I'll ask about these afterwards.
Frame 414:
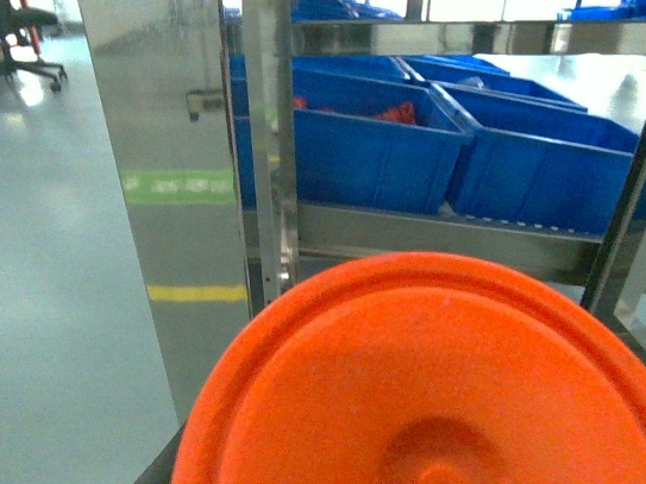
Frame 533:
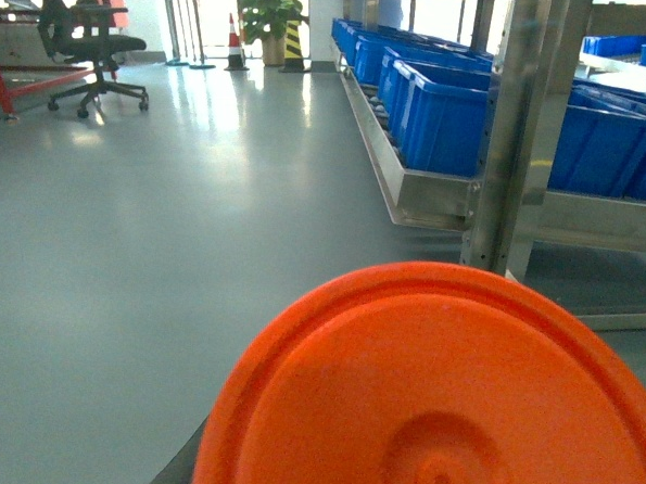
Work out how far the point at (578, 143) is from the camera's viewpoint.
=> approximately 813 mm
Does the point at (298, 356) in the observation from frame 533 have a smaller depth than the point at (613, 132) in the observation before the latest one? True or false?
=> true
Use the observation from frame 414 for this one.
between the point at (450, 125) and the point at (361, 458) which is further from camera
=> the point at (450, 125)
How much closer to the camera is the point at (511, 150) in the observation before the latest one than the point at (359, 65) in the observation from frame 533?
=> 858 mm
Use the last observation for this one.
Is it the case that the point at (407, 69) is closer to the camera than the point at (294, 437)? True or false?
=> false
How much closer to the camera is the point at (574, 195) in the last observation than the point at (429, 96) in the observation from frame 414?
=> 241 mm
